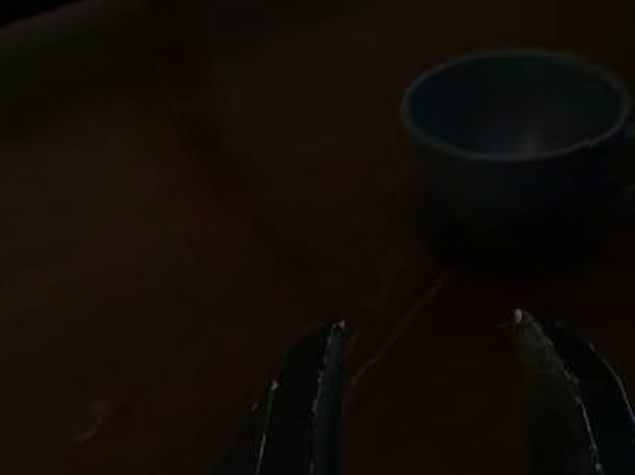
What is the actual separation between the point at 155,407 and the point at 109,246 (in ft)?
0.357

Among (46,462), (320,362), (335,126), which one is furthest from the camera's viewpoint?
(335,126)

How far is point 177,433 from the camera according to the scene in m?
0.251

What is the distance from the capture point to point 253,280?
306 millimetres

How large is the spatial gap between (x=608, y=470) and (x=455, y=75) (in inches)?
10.73

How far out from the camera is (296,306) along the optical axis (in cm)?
28.9

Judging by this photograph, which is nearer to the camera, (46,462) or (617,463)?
(617,463)

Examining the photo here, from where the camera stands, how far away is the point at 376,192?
34.0 centimetres

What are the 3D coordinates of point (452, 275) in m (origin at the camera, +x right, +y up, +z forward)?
(0.056, -0.016, 0.285)

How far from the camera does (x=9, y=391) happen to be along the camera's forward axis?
28.2 centimetres

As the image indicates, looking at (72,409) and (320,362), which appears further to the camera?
(72,409)

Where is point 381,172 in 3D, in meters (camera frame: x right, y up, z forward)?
(0.033, 0.033, 0.353)

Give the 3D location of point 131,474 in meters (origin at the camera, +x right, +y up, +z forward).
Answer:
(-0.062, -0.080, 0.240)

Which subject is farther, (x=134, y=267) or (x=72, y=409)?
(x=134, y=267)

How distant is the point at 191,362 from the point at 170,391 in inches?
0.56

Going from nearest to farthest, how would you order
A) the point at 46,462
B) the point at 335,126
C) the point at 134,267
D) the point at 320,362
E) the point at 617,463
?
the point at 617,463, the point at 320,362, the point at 46,462, the point at 134,267, the point at 335,126

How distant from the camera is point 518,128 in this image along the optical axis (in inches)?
12.96

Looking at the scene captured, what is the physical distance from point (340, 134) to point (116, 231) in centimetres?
13.0

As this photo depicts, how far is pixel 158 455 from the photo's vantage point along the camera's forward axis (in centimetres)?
24.5

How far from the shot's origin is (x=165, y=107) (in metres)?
0.453

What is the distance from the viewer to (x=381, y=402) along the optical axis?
0.795 ft

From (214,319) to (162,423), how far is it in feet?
0.168

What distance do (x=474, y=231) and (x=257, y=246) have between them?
0.326ft
